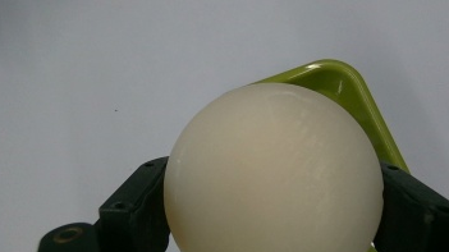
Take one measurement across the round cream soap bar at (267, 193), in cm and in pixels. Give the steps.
Physical size ≈ 6.2 cm
Opposite edges: (165, 193), (381, 193)
Apparent size = 381 - 165 = 216 px
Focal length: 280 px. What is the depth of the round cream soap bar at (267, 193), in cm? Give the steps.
Depth = focal length * physical size / apparent size = 280 * 6.2 / 216 = 8.0 cm
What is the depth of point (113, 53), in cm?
21.8
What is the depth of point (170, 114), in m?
0.199
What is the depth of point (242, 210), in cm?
7.5
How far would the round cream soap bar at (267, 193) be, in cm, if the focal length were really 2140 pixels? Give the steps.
Depth = focal length * physical size / apparent size = 2140 * 6.2 / 216 = 61.4 cm
